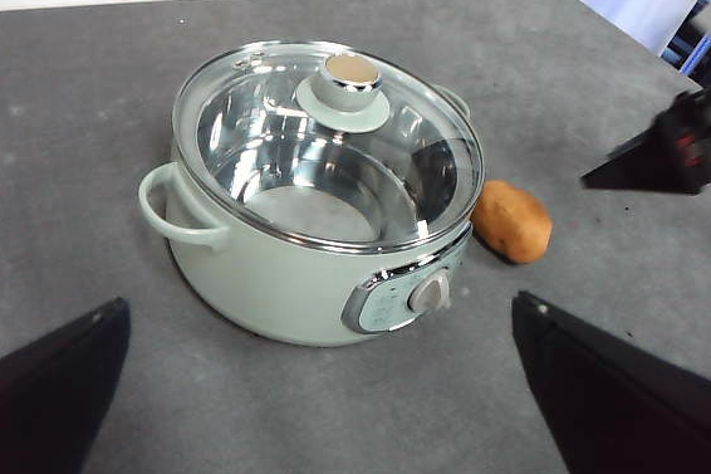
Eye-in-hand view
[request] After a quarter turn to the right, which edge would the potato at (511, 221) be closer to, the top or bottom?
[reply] bottom
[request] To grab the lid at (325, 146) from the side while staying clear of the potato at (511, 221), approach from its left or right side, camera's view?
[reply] left
